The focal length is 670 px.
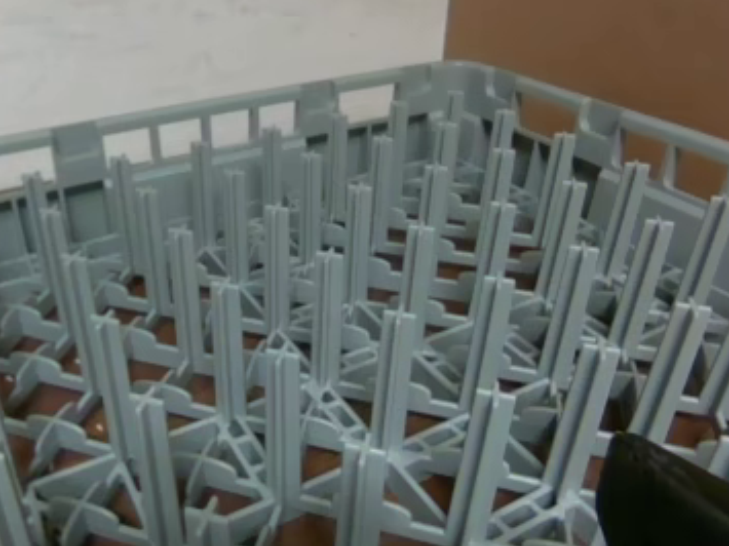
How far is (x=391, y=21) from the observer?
679mm

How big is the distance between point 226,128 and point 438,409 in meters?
0.29

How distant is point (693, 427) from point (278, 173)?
11.41 inches

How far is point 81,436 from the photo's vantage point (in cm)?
29.0

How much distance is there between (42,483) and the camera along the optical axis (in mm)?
270

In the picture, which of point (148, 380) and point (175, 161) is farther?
point (175, 161)

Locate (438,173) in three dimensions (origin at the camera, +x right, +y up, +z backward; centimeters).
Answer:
(4.8, 6.8, -46.4)

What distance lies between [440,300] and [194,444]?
191 millimetres

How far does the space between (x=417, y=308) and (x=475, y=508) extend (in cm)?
14.8

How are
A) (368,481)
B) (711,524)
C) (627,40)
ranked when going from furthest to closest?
(627,40)
(368,481)
(711,524)

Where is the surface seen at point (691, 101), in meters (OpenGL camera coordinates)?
(0.222, 0.119, -0.492)

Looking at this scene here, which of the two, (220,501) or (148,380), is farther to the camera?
(148,380)

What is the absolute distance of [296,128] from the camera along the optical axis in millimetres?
502

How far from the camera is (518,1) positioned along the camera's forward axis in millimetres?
614

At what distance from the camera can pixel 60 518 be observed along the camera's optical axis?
25.7 centimetres

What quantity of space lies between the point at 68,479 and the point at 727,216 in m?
0.36

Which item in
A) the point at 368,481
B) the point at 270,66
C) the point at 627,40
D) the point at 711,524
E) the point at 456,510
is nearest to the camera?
the point at 711,524

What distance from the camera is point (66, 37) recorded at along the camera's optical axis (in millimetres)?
518

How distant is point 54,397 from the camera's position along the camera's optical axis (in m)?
0.33

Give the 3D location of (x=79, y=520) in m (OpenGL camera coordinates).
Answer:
(-0.112, -0.098, -0.251)

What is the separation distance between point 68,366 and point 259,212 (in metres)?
0.19

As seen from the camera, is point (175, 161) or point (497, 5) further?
point (497, 5)

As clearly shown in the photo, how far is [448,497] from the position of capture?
29.9 cm
